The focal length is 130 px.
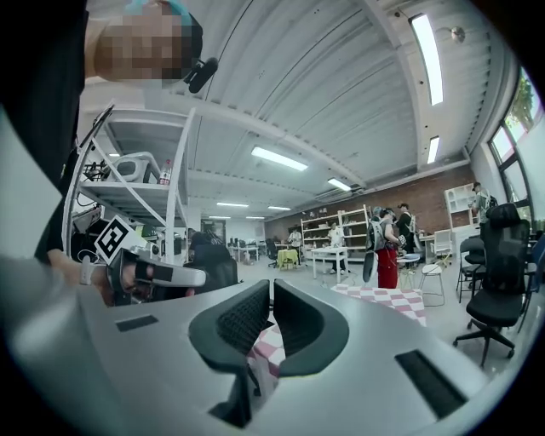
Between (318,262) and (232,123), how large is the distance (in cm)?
525.6

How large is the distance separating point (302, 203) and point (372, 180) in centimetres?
301.6

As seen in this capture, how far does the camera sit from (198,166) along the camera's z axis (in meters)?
2.738

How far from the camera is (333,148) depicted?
239.1 cm

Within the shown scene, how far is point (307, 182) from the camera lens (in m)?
4.132

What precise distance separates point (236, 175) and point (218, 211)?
8.350 feet

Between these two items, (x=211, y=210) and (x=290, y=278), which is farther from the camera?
(x=211, y=210)

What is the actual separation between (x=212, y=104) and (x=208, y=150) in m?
1.082

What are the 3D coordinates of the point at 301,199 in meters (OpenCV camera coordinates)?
(1.323, -0.763, 5.547)

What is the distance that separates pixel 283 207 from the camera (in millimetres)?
5730

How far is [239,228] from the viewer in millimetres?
5811

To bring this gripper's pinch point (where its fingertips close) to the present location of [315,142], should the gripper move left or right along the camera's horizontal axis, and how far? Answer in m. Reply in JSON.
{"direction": "right", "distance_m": 0.858}

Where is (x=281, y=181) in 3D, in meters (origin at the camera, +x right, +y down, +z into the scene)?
(0.307, -1.133, 4.038)

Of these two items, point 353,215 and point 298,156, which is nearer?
point 298,156

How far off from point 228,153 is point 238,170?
2.391 ft

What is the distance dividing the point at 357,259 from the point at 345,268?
3.994 feet

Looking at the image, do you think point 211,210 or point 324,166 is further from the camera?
point 211,210

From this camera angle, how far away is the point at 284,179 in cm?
386.0

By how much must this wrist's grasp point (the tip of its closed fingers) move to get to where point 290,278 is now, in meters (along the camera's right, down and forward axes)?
(0.541, 1.700, 3.291)

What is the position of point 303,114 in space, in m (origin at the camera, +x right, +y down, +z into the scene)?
(0.474, -1.534, 1.590)

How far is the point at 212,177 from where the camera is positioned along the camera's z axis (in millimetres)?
3158

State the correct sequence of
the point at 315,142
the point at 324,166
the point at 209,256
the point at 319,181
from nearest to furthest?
1. the point at 209,256
2. the point at 315,142
3. the point at 324,166
4. the point at 319,181

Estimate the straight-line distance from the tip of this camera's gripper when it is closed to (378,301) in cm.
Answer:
84.1

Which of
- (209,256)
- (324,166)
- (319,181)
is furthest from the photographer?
(319,181)

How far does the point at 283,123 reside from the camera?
1764 millimetres

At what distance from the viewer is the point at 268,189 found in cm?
435.7

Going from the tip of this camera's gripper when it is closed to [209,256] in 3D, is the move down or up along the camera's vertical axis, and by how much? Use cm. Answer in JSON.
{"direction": "down", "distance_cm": 30.2}
